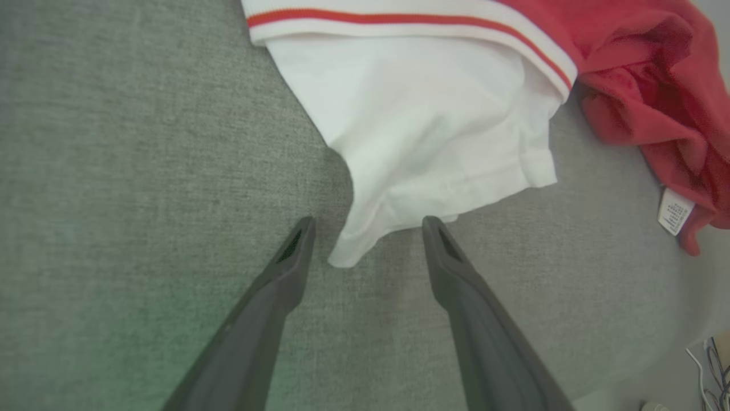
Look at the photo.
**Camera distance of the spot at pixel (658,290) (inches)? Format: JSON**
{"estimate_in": 7.9}

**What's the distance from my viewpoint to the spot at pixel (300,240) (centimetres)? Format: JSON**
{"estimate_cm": 9.0}

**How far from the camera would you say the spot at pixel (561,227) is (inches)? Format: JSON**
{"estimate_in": 6.2}

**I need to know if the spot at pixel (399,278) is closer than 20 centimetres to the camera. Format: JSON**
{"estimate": true}

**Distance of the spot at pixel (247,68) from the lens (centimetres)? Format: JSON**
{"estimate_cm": 10.0}

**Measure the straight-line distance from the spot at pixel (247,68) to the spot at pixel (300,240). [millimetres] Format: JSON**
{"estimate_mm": 67}

